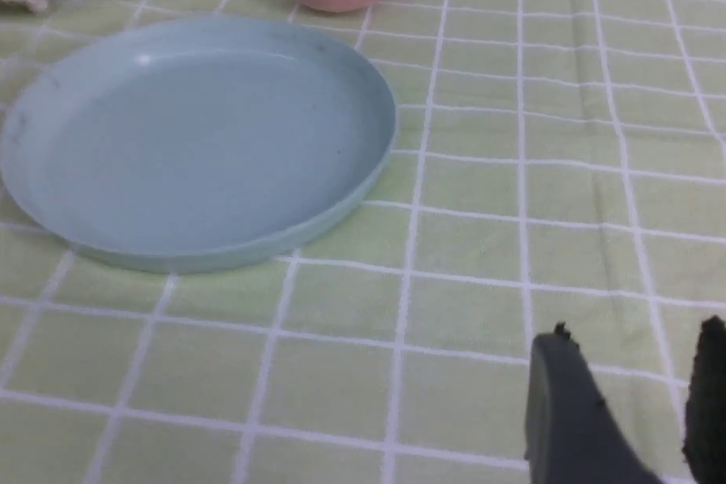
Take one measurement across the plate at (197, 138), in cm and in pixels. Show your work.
Actual size ~ 18.0 cm
Edge pixels: (0, 167), (396, 123)
Apparent size = sqrt((396 - 0)**2 + (167 - 123)**2) = 398 px
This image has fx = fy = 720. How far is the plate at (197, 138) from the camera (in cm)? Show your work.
Depth = focal length * actual size / apparent size = 720 * 18.0 / 398 = 32.6 cm
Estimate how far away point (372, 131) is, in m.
0.351
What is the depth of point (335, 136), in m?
0.359
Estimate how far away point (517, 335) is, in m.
0.268
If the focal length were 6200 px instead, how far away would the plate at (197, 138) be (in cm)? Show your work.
Depth = focal length * actual size / apparent size = 6200 * 18.0 / 398 = 280.4 cm
